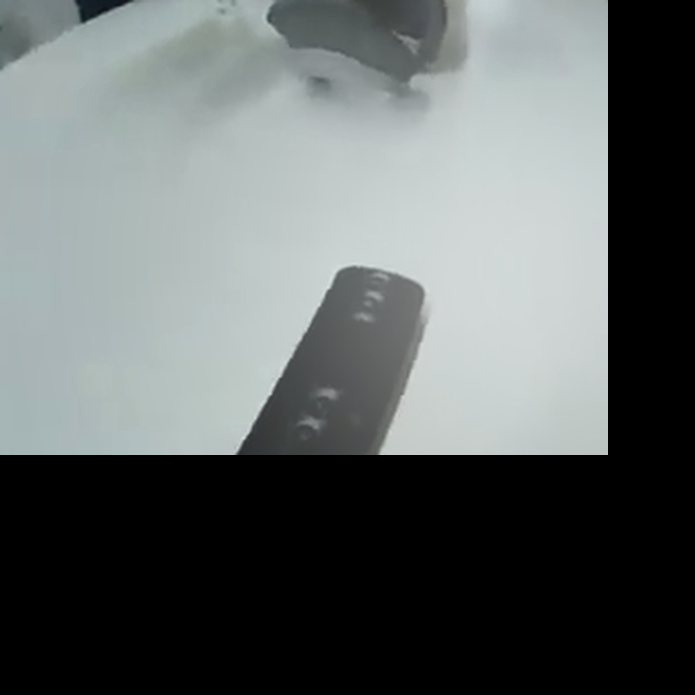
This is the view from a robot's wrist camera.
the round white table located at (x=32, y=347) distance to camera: 19.2 cm
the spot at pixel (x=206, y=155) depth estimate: 30.6 cm
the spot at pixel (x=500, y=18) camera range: 57.1 cm
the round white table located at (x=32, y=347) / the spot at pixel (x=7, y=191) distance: 18.4 cm
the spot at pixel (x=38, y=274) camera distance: 23.3 cm
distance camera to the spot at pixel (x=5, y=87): 57.7 cm
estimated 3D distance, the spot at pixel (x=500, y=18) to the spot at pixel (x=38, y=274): 63.6 cm
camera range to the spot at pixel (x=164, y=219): 25.6 cm
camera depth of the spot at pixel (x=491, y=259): 21.6 cm
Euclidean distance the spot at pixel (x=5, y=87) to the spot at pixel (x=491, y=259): 67.1 cm
